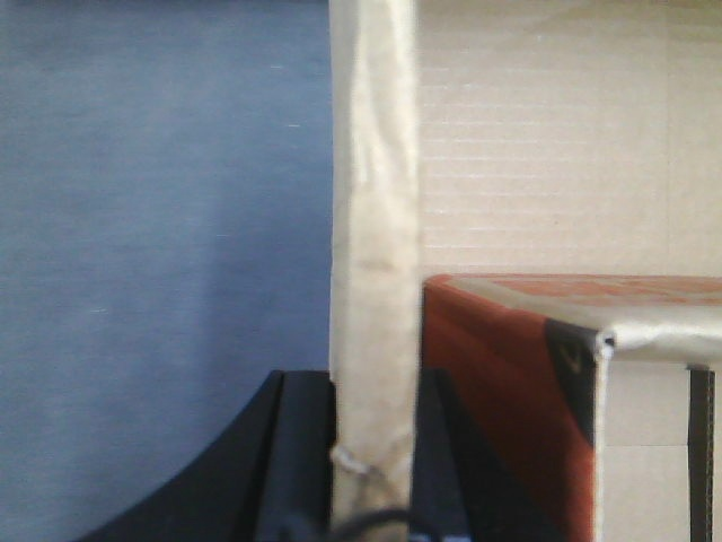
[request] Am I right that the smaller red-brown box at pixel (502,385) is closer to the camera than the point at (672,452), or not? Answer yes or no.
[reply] Yes.
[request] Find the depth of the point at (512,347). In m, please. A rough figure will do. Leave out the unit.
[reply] 0.13
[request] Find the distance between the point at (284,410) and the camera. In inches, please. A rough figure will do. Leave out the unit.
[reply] 4
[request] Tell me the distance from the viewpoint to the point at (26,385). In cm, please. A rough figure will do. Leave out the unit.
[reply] 47
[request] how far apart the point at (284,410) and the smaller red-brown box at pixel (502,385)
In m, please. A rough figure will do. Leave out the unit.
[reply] 0.06
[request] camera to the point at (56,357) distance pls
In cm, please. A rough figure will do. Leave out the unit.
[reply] 48
